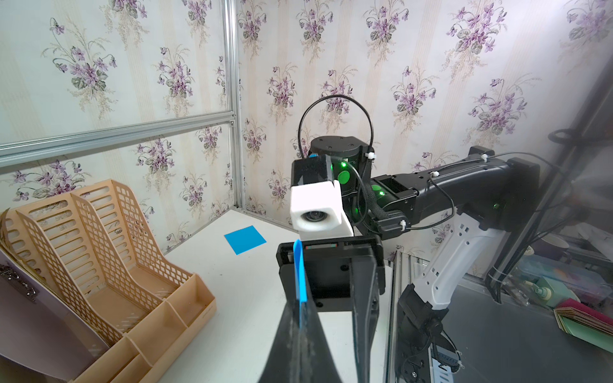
Q1. Give me the depth of pixel 259,38. Report lengths in centimeters.
A1. 77.7

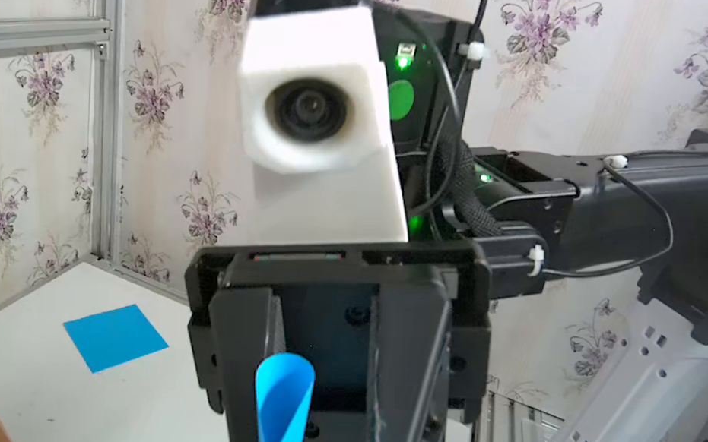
Q2. Give me the depth of pixel 227,258. Report lengths in centimeters.
A2. 17.4

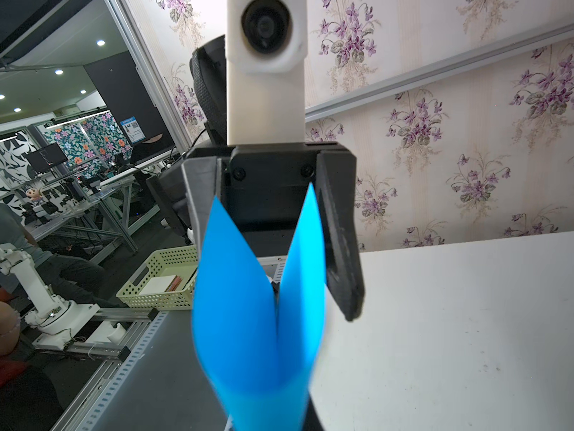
Q3. Give me the depth of pixel 386,28. Report lengths in centimeters.
A3. 48.9

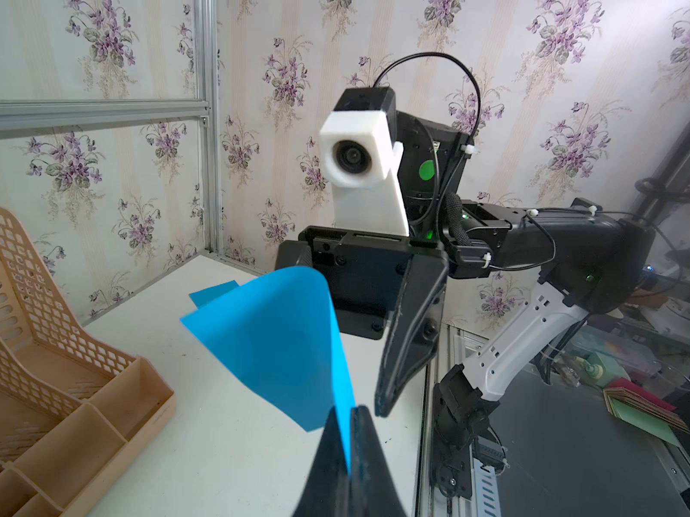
Q4. Give me the depth of pixel 97,326. Report lengths in centimeters.
A4. 61.8

